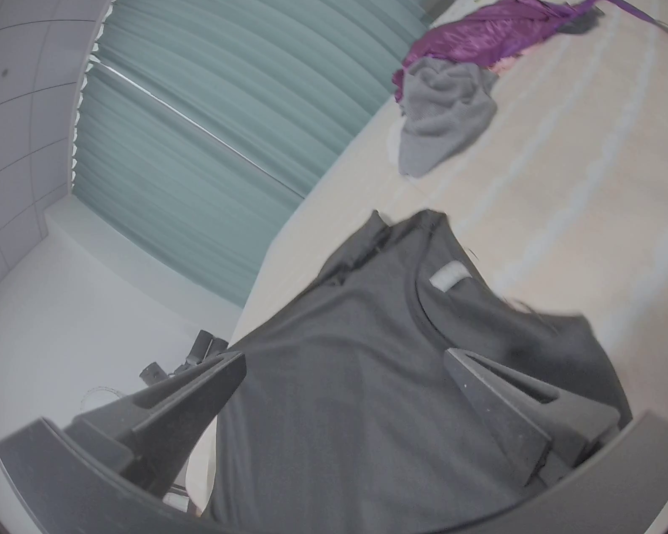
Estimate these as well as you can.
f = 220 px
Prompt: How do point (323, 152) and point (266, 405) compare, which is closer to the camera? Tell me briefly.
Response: Should be point (266, 405).

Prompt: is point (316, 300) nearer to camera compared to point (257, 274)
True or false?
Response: true

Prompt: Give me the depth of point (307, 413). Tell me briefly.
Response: About 23.8 centimeters from the camera.

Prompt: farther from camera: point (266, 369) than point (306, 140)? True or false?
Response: false

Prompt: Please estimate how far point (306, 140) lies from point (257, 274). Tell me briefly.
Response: roughly 140.5 centimeters

